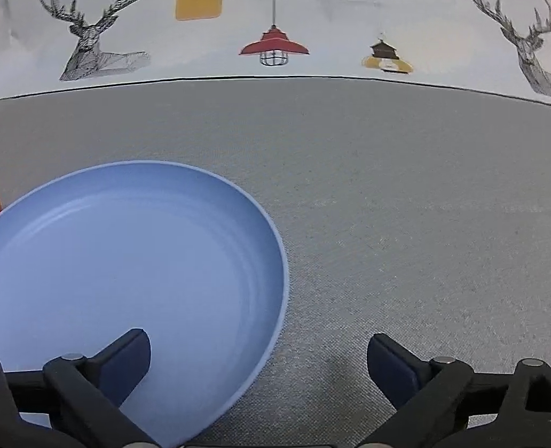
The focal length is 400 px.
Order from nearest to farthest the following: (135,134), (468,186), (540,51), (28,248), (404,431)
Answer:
1. (404,431)
2. (28,248)
3. (468,186)
4. (135,134)
5. (540,51)

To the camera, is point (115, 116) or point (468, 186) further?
point (115, 116)

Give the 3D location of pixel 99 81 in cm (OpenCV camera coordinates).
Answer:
(-20.9, -17.4, 42.7)

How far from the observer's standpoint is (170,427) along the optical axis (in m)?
0.141

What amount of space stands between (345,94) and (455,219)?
0.190 meters

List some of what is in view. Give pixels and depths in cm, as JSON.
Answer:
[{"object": "plate", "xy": [113, 260], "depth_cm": 22.1}]

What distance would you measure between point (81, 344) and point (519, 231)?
28.3 centimetres

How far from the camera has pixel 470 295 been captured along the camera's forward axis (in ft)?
0.679

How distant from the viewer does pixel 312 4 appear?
46.1cm

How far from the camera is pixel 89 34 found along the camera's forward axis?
18.60 inches

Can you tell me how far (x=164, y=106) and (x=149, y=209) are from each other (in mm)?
165

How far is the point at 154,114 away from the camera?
0.359 metres

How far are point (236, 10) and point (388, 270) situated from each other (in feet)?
1.327

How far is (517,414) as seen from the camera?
0.061 meters

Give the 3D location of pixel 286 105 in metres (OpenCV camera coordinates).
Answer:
(0.011, -0.111, 0.365)

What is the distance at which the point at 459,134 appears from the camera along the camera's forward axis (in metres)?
0.336

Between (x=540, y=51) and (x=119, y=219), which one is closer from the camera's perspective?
(x=119, y=219)

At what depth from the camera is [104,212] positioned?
0.247 metres
